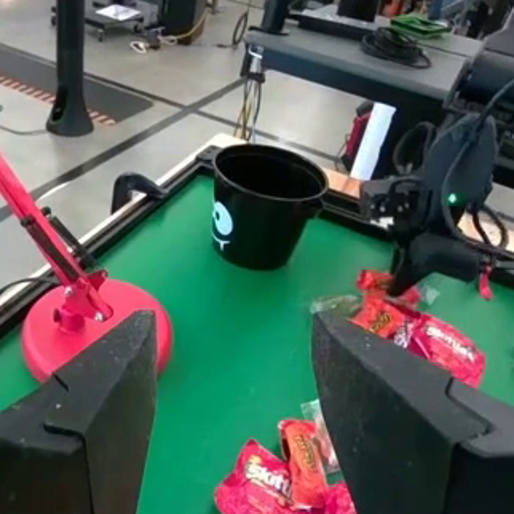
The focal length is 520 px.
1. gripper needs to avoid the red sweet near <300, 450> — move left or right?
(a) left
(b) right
a
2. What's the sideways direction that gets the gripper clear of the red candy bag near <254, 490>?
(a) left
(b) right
a
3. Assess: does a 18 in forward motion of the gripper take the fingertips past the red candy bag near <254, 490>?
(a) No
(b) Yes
b
